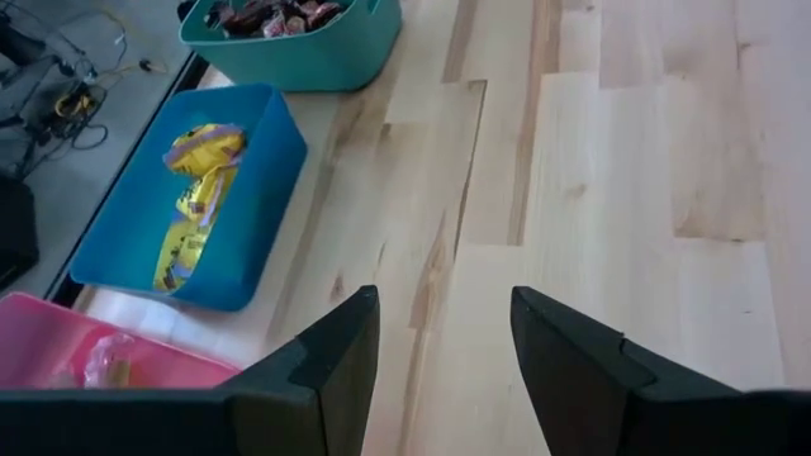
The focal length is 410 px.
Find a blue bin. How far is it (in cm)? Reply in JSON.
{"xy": [114, 264], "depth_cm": 33.0}
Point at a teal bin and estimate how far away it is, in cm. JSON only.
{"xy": [331, 58], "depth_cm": 35.0}
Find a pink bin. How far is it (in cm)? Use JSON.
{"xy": [48, 335], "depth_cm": 34.3}
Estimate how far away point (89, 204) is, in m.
1.971
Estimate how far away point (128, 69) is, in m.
2.520
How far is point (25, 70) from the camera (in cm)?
284.1
